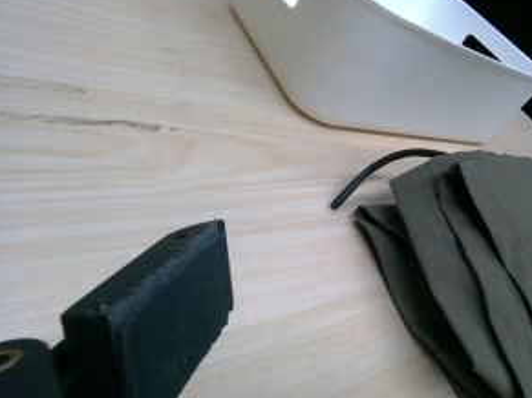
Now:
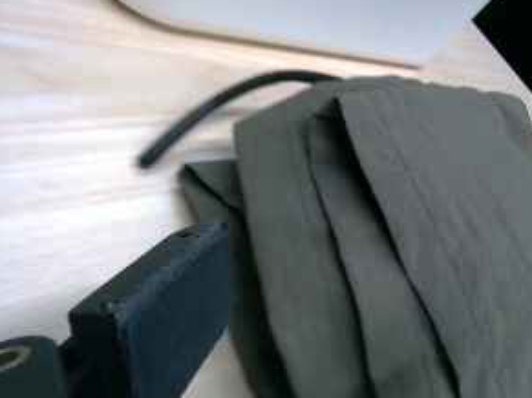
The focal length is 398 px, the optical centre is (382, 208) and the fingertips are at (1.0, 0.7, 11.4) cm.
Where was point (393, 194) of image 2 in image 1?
[493, 219]
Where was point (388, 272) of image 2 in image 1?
[494, 266]
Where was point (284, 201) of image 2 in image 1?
[428, 224]
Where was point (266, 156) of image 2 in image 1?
[413, 199]
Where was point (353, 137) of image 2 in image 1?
[468, 186]
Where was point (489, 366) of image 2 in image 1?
out of view
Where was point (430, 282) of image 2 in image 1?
[520, 272]
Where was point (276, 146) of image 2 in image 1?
[418, 193]
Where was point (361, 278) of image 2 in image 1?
[479, 268]
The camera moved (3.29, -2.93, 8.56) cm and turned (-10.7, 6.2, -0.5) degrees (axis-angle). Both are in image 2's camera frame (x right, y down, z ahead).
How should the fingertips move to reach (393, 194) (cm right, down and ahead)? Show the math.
Same point in image 1: (493, 219)
Lens distortion: small
Without the rotation = (493, 219) rotated by (10.7, -6.2, 0.5) degrees = (449, 145)
Parallax in x = 449 - 393 = 56 px
Pixels from centre = 449 - 382 = 67 px
Depth = (focal length × move right - pixels from centre × move ahead) / parallax = (398 × 3.29 - 67 × 8.56) / 56 = (1309.42 - 573.52) / 56 = 735.9 / 56 = 13.1 cm
Right of the camera = (x - centre x) × depth / focal length = (393 - 382) × 13.1 / 398 = 0.4 cm
Down from the camera = (y - centre y) × depth / focal length = (194 - 208) × 13.1 / 398 = -0.5 cm
From the fingertips = (right, down, depth) - fingertips = (0.4, -0.5, 13.1) - (1.0, 0.7, 11.4) = (-0.6, -1.2, 1.7) cm
Between the fingers? no
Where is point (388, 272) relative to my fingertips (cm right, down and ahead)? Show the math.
Same point in image 1: (494, 266)
Lens distortion: small
Without the rotation = (494, 266) rotated by (10.7, -6.2, 0.5) degrees = (448, 191)
Parallax in y = 191 - 272 = -81 px
Pixels from centre = 191 - 208 = -17 px
Depth = (focal length × move down - pixels from centre × move ahead) / parallax = (398 × (-2.93) - (-17) × 8.56) / (-81) = (-1166.14 - (-145.52)) / (-81) = -1020.62 / (-81) = 12.6 cm
Right of the camera = (x - centre x) × depth / focal length = (388 - 382) × 12.6 / 398 = 0.2 cm
Down from the camera = (y - centre y) × depth / focal length = (272 - 208) × 12.6 / 398 = 2.0 cm
From the fingertips = (right, down, depth) - fingertips = (0.2, 2.0, 12.6) - (1.0, 0.7, 11.4) = (-0.8, 1.3, 1.2) cm
Between the fingers? maybe
